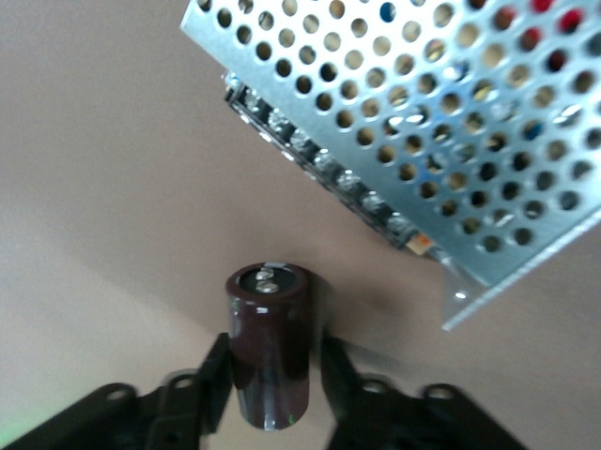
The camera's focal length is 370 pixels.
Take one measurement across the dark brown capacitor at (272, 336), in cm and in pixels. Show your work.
Physical size ~ 6.5 cm
Edges: (268, 262), (279, 430)
Apparent size = sqrt((279 - 268)**2 + (430 - 262)**2) = 168 px
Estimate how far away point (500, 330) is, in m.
0.126
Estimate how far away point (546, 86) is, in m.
0.069
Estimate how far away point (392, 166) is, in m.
0.082
